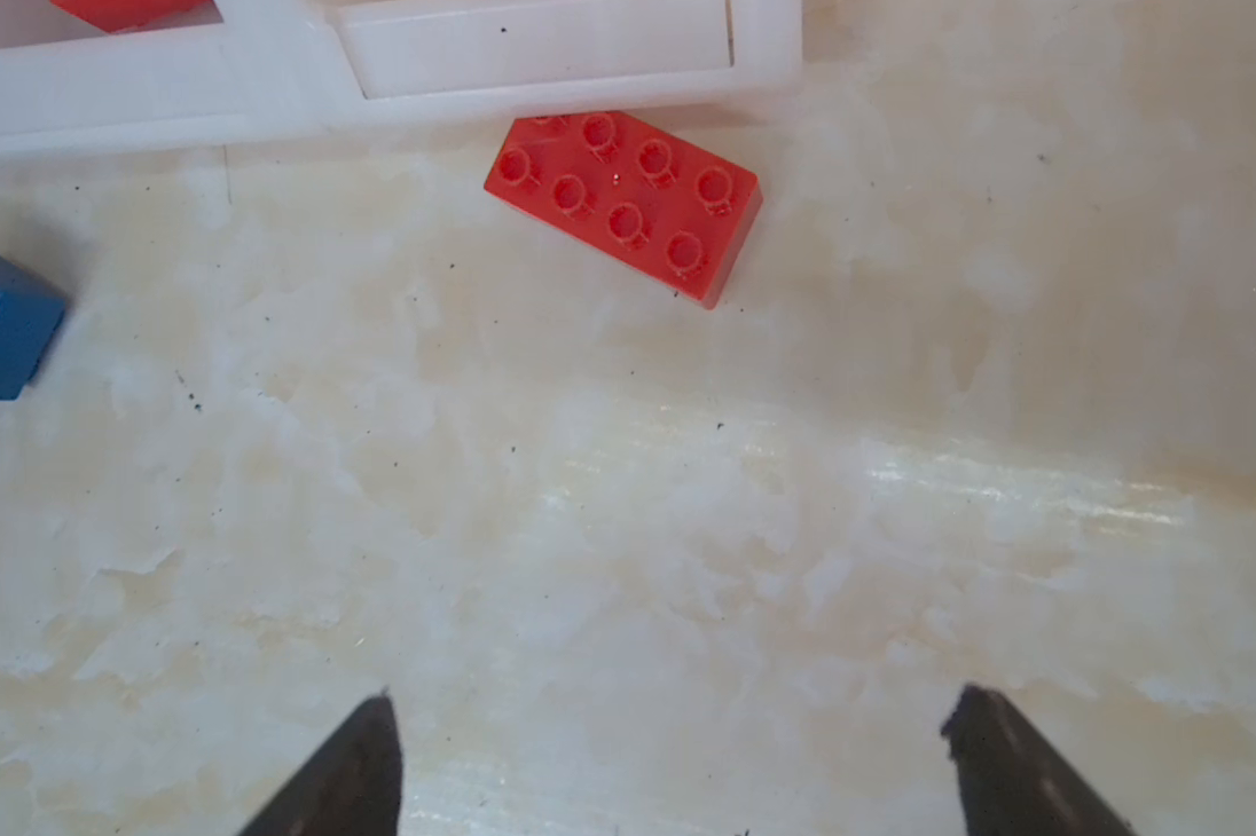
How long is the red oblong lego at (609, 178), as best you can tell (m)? 0.066
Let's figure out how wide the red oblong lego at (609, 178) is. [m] 0.030
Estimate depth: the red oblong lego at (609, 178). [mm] 193
